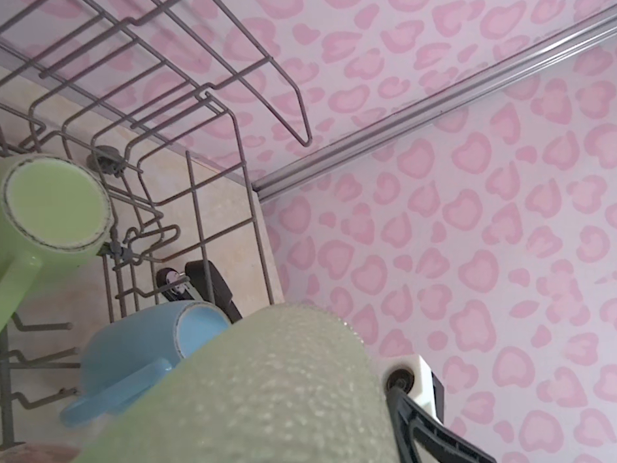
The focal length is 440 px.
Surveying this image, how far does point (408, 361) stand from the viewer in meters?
0.264

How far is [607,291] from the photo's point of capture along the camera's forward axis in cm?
63.5

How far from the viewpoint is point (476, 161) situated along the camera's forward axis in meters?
0.770

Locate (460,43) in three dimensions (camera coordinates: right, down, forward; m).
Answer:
(0.243, -0.276, 0.688)

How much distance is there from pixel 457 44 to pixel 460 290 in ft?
1.240

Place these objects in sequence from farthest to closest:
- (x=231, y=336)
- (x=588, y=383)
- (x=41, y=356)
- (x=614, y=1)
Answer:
(x=614, y=1) > (x=588, y=383) > (x=41, y=356) > (x=231, y=336)

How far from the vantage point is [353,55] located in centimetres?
67.2

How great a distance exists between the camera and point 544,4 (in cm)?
64.7

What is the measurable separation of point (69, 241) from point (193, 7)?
34.0 centimetres

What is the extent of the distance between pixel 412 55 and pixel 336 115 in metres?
0.164

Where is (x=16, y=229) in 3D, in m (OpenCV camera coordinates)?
(-0.160, 0.002, 0.295)

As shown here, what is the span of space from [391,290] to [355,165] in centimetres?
23.9

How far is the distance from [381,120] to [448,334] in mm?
389

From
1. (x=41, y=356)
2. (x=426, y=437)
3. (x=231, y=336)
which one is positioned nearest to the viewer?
(x=231, y=336)

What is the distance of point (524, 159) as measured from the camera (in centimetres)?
73.1

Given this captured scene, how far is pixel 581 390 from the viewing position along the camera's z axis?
627mm

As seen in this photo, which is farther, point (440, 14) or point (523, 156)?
point (523, 156)

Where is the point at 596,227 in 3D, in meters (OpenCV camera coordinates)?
(0.486, -0.010, 0.660)

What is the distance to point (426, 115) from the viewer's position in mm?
799

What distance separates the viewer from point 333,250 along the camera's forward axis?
34.24 inches

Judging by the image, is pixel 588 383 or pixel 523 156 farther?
pixel 523 156

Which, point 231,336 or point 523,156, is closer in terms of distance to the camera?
point 231,336

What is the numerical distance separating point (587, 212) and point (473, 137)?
23.7 centimetres
